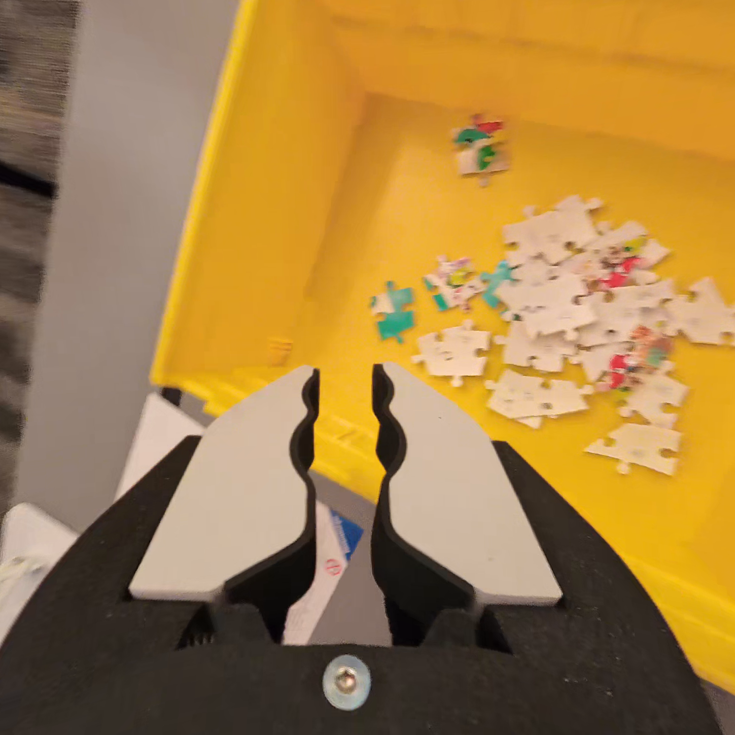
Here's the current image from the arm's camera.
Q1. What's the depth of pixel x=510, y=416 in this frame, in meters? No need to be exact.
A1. 0.24 meters

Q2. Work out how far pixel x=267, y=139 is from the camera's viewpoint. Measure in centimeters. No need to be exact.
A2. 21 centimeters

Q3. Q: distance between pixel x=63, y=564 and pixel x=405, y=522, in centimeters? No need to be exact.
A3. 6 centimeters

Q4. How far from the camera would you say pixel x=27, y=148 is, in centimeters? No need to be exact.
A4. 140 centimeters

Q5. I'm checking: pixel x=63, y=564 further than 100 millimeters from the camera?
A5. no

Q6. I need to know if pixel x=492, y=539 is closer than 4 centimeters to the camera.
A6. no

